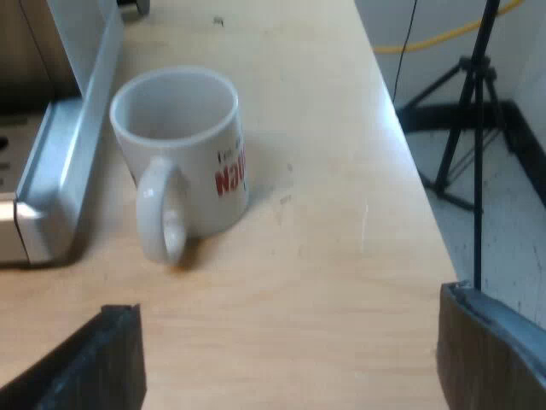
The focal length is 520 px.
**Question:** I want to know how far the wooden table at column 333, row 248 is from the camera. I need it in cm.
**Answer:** Around 37.6 cm.

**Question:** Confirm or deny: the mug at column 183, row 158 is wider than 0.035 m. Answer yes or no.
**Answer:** Yes

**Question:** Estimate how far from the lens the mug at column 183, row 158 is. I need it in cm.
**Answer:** Roughly 32.0 cm.

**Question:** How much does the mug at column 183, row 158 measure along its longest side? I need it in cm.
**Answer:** 12.1 cm, roughly.

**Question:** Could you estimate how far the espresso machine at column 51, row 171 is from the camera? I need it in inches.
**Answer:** Maybe 14.1 in.

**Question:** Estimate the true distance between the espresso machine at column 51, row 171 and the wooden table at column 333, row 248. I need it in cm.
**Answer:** They're about 20.2 cm apart.

